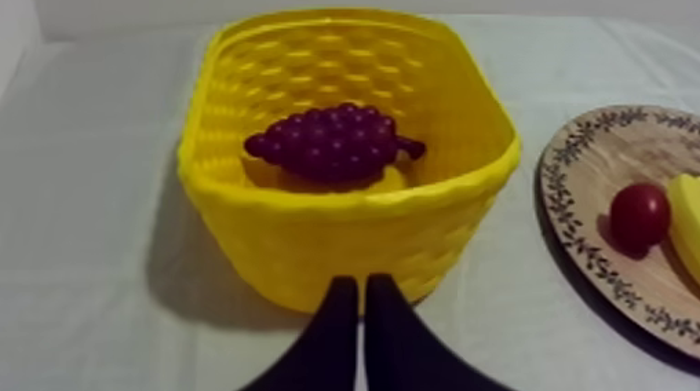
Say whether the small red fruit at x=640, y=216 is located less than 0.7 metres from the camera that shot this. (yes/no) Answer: Yes.
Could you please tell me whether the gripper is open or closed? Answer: Closed, or nearly so
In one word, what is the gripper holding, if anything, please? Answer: Nothing
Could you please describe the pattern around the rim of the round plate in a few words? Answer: Dark, leafy vine pattern
